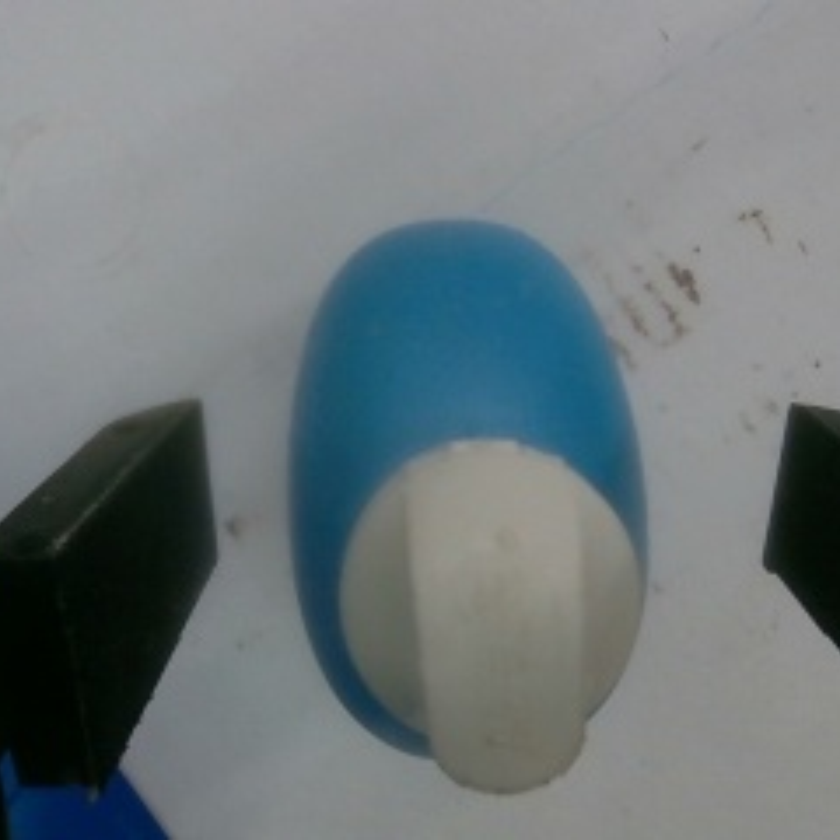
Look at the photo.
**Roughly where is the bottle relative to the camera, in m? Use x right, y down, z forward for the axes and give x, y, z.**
(0.005, 0.010, 0.077)

